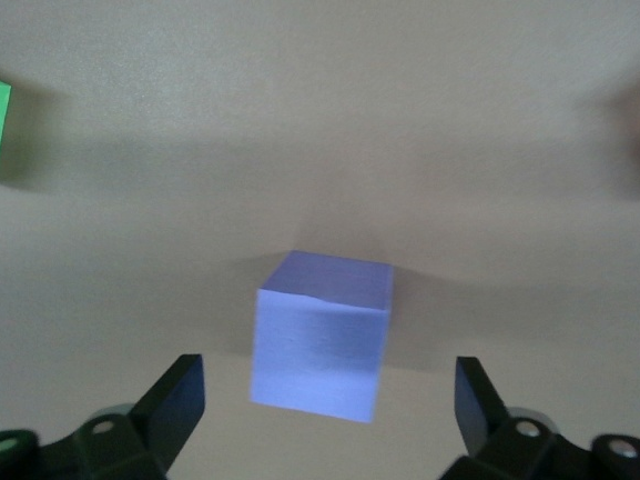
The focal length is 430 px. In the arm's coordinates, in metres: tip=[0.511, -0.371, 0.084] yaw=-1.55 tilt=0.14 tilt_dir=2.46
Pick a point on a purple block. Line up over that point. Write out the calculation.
Purple block: at (324, 335)
Spot straight below the gripper: (339, 341)
Gap right in the image ≈ -0.007 m
Gap up in the image ≈ 0.003 m
Image right, in the arm's axes = (cos(yaw), sin(yaw)) = (cos(-1.55), sin(-1.55)) = (0.021, -1.000)
Image up, in the arm's axes = (-sin(yaw), cos(yaw)) = (1.000, 0.021)
Move = gap right * image right + gap up * image up = -0.007 * (0.021, -1.000) + 0.003 * (1.000, 0.021) = (0.003, 0.007) m
New position = tip + move = (0.511, -0.371) + (0.003, 0.007) = (0.514, -0.364) m
Distance to move = sqrt(0.003^2 + 0.007^2) = 0.008 m
Lined up before moving (within 0.02 m)? 0.008 < 0.02, so yes
